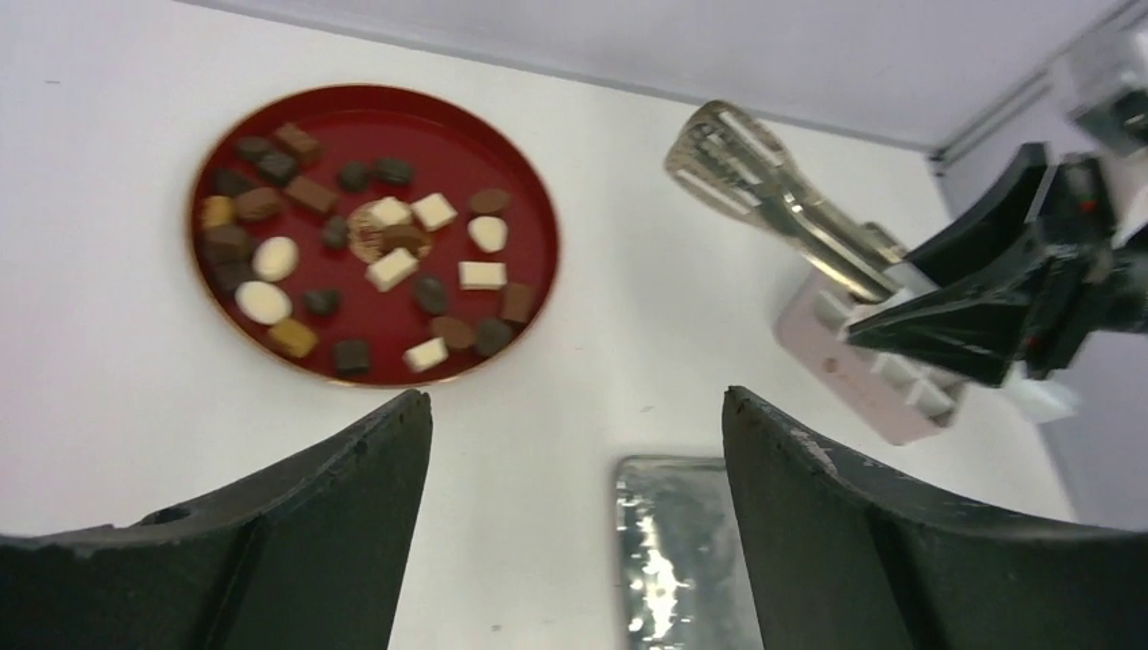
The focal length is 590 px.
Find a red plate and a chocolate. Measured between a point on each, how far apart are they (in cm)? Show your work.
Red plate: pixel (368, 121), depth ≈ 55.1 cm
Chocolate: pixel (305, 190), depth ≈ 48.5 cm
Difference across the image ≈ 8.6 cm
Depth difference = 55.1 - 48.5 = 6.6 cm
Straight-line distance = sqrt(difference across the image^2 + depth difference^2) = sqrt(8.6^2 + 6.6^2) = 10.8 cm
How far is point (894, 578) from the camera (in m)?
0.07
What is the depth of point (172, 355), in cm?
41.9
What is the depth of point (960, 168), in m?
0.88
